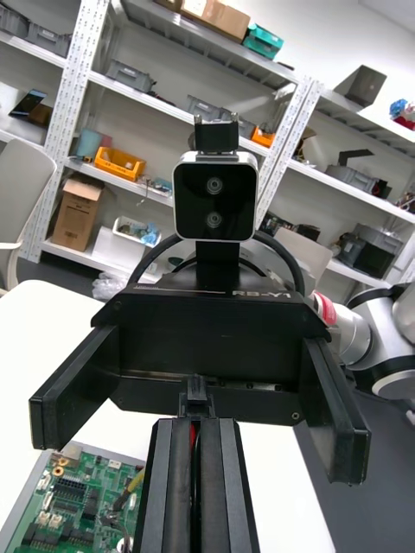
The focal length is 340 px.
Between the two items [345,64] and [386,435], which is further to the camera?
[345,64]

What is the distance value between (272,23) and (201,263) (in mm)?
2957

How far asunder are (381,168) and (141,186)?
204.3cm

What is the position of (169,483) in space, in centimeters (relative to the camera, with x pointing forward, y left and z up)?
(8.2, 0.8, -5.1)

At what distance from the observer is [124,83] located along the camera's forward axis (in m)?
2.204

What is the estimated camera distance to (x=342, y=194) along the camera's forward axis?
302.2cm

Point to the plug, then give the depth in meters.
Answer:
(197, 395), 0.121 meters

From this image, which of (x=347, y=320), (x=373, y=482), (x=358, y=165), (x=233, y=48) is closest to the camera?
(x=347, y=320)

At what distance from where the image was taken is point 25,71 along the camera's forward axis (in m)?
2.400

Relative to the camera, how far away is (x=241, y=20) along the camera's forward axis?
207.1 cm

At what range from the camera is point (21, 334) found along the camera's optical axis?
0.691 metres

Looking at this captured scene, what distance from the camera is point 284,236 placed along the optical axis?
253.0cm

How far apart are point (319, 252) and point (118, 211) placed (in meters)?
1.623

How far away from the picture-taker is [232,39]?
7.076 ft

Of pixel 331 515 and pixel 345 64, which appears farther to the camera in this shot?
pixel 345 64

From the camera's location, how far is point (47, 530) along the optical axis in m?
0.264

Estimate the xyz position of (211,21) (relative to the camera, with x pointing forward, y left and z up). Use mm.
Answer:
(2068, -42, 1570)

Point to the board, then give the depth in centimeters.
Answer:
[73,510], 28.3 centimeters

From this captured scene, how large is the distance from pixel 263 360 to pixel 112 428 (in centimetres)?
50.0
